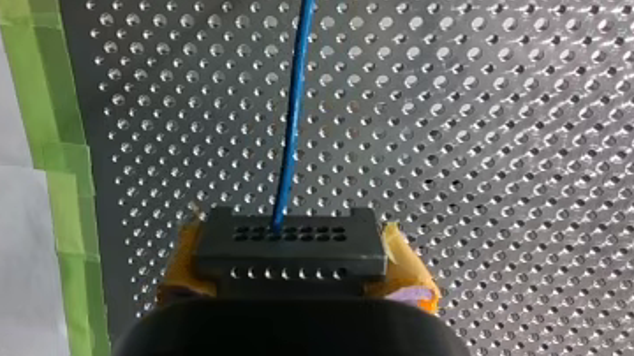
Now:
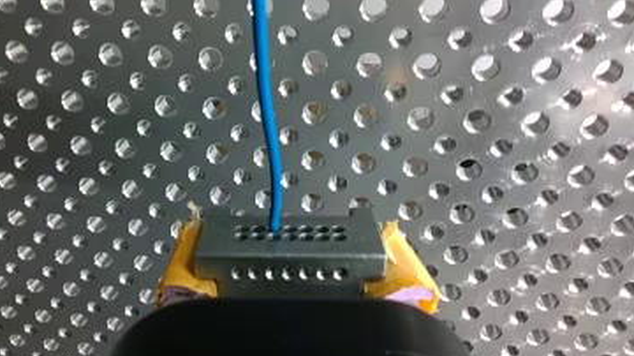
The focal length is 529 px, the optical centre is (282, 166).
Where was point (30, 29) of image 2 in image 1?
[181, 115]
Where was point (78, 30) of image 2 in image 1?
[206, 116]
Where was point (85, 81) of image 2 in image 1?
[206, 141]
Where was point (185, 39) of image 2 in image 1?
[261, 120]
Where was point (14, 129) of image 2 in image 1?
[165, 165]
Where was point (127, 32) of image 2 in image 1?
[231, 117]
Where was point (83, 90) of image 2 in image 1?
[205, 145]
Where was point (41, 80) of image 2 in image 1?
[183, 140]
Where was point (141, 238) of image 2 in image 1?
hidden
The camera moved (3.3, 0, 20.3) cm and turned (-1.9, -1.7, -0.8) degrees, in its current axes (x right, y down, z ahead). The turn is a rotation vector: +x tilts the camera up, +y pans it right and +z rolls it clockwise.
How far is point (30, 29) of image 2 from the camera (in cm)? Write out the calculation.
Same point in image 1: (181, 115)
Lens distortion: small
Corrected for the turn = (181, 115) rotated by (1.9, 1.7, 0.8) degrees = (198, 96)
Shift in x = 198 - 30 = 168 px
Pixels from centre = 198 - 282 = -84 px
Depth = (focal length * move right - pixels from centre * move ahead) / shift = (529 * 3.3 - (-84) * 20.3) / 168 = (1745.7 - (-1705.2)) / 168 = 3450.9 / 168 = 20.5 cm
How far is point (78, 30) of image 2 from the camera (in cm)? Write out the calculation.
Same point in image 1: (206, 116)
Lens distortion: small
Corrected for the turn = (206, 116) rotated by (1.9, 1.7, 0.8) degrees = (223, 98)
Shift in x = 223 - 78 = 145 px
Pixels from centre = 223 - 282 = -59 px
Depth = (focal length * move right - pixels from centre * move ahead) / shift = (529 * 3.3 - (-59) * 20.3) / 145 = (1745.7 - (-1197.7)) / 145 = 2943.4 / 145 = 20.3 cm
